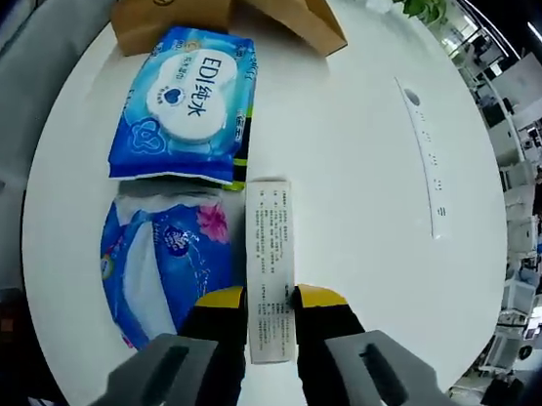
In the real scene, the spot at pixel (x=102, y=171) and the flat white printed pack at pixel (x=271, y=268) are separated by 189 mm, point to point.
The distance from the camera to the flat white printed pack at pixel (x=271, y=268) comes out to 112 mm.
Seen from the camera, the blue tissue pack at pixel (x=157, y=263) lies at a depth of 107 mm.
Between the spot at pixel (x=274, y=116) and the spot at pixel (x=286, y=245), the one closer to the camera is the spot at pixel (x=286, y=245).
The camera is separated from the spot at pixel (x=102, y=171) by 154 mm.
In the depth comparison of the spot at pixel (x=253, y=353) and the spot at pixel (x=326, y=279), the closer one is the spot at pixel (x=253, y=353).
The depth of the spot at pixel (x=426, y=222) is 224 mm.
